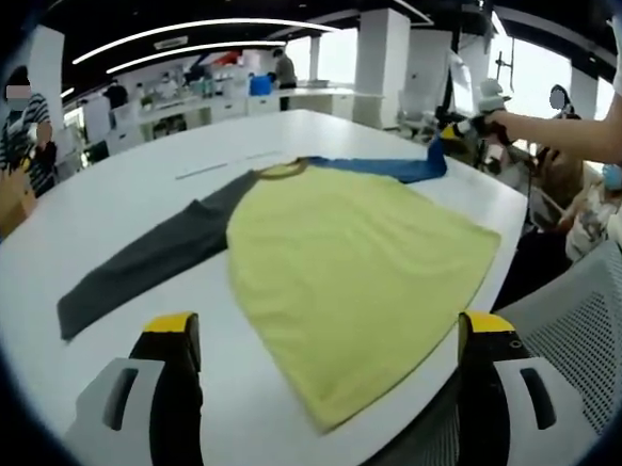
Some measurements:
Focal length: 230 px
Compute the depth of the dark grey sleeve @ (147, 262) in camera coordinates. Tell me briefly. Answer: Its depth is about 0.25 metres.
is the white counter @ (137, 198) more distant from the lens than the point at (178, 74)
(Y/N) Answer: N
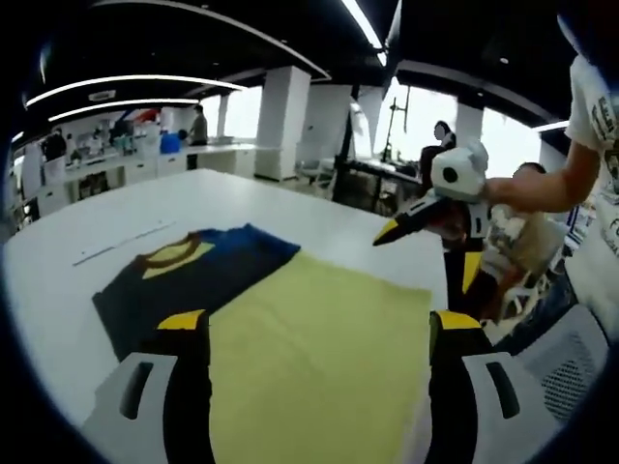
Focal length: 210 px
Compute the depth of the point at (148, 271) in camera coordinates. Tell me briefly. Answer: Its depth is about 0.23 metres.
is the point at (308, 86) more distant from the lens than the point at (209, 148)
(Y/N) Answer: Y
